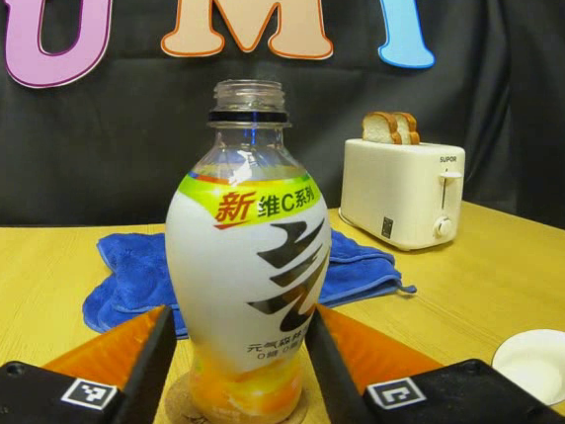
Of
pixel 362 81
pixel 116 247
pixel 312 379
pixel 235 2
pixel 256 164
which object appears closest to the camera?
pixel 256 164

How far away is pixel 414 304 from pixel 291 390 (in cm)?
20.2

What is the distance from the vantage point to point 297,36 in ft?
1.797

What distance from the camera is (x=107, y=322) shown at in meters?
0.227

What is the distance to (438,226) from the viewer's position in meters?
0.414

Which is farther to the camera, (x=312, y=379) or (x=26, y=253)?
(x=26, y=253)

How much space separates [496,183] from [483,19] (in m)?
0.570

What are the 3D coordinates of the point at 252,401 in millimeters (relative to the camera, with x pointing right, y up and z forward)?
(-11, -106, 128)

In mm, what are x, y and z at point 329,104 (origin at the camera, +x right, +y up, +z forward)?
(106, 258, 638)

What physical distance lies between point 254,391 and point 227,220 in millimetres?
101

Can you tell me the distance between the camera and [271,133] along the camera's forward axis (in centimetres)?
10.2

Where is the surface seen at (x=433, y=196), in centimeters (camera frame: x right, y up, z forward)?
(21.0, 1.9, 40.4)

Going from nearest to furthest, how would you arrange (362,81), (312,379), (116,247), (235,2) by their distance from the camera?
(312,379) → (116,247) → (235,2) → (362,81)

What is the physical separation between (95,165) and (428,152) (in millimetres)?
549

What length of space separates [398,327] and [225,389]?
0.187m

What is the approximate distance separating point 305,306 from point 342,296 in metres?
0.203

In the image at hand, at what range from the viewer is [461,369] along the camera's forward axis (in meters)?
0.078

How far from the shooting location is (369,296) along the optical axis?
1.027ft

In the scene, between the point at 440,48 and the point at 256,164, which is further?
the point at 440,48

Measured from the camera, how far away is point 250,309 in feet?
0.330

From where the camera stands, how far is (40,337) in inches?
7.57

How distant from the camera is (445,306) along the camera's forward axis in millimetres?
287

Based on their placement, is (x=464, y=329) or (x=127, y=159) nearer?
(x=464, y=329)
